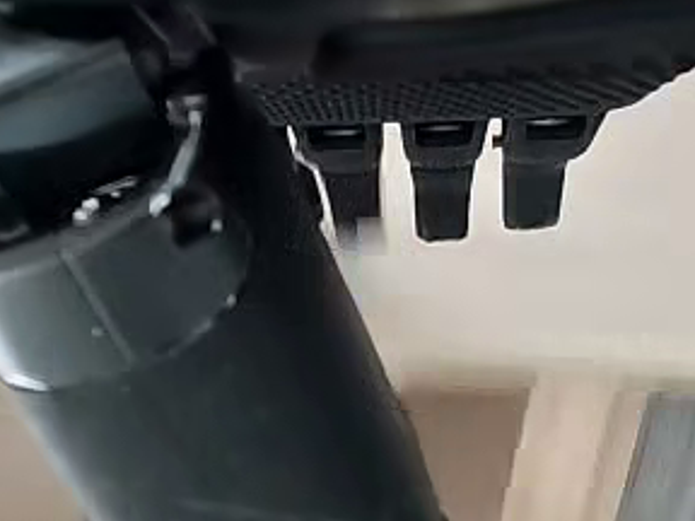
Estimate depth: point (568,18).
0.059 m.
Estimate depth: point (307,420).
0.078 m.
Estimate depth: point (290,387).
0.076 m.
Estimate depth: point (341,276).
0.082 m.
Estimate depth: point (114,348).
0.067 m.
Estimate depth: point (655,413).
0.684 m.
